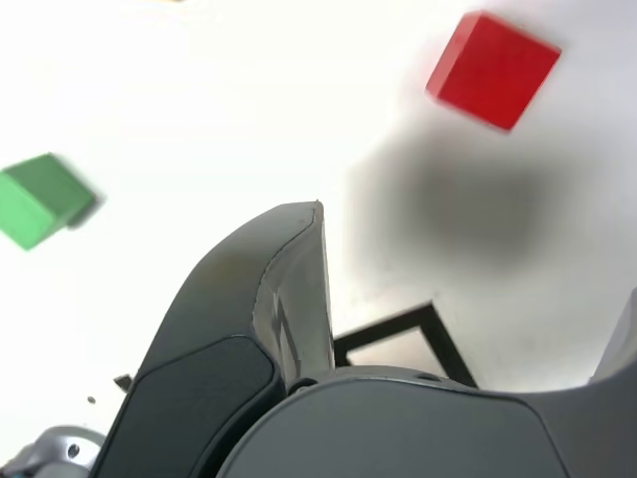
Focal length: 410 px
The spot at pixel (292, 187) lies at roughly 26.1 centimeters from the camera.
The range from the camera to the spot at pixel (328, 218) is 26.9 centimeters.
In the real scene, the spot at pixel (622, 28) and the spot at pixel (328, 23) are separated by 14.7 centimeters, point to point.
In the depth comparison of the spot at pixel (10, 392) and the spot at pixel (440, 297), the closer one is the spot at pixel (440, 297).
The spot at pixel (266, 163) appears at a camera distance of 25.6 centimeters.
The distance between the lens and the spot at pixel (328, 23) is 21.6 centimeters.
The estimated distance from the spot at pixel (266, 163) to the spot at pixel (292, 187) is 2.2 centimeters.
Measured point to point, the spot at pixel (10, 392) and the spot at pixel (440, 297) are 41.6 centimeters apart.
